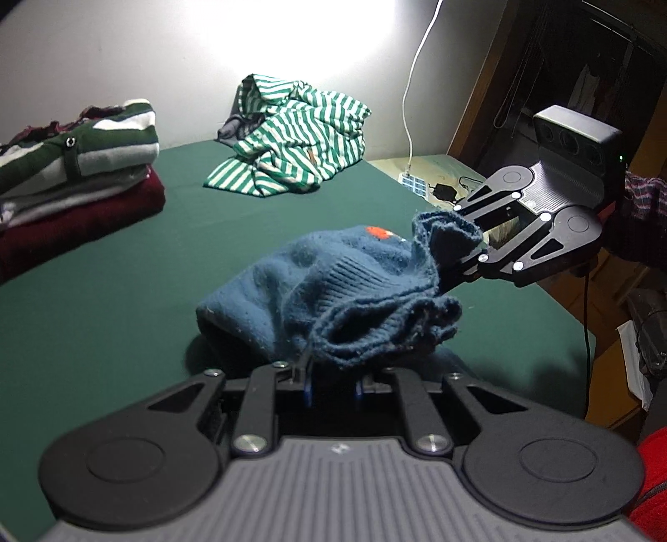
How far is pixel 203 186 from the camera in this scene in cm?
42.3

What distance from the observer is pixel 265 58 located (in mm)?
515

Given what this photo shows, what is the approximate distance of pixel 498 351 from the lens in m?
0.329

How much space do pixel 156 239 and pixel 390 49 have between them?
2.656ft

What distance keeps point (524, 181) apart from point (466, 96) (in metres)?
1.288

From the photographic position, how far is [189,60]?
1.344 feet

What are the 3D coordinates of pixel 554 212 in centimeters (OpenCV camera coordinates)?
(15.5, -4.7, 18.7)

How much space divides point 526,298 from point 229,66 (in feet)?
2.221

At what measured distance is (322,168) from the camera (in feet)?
1.733

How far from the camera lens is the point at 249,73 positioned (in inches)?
20.35

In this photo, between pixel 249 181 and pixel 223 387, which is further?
pixel 249 181

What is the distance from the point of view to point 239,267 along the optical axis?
0.325 m

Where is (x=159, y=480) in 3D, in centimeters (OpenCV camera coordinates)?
(-3.2, 3.6, 3.8)

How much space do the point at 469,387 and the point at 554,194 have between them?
0.650 ft

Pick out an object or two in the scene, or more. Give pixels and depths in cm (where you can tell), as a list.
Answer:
- blue knit sweater [334, 292]
- green bed [125, 300]: 25.1 cm

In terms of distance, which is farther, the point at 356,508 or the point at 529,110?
the point at 529,110

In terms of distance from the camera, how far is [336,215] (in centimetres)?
44.6

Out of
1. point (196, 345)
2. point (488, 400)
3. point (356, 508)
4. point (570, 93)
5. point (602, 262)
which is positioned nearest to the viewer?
point (356, 508)
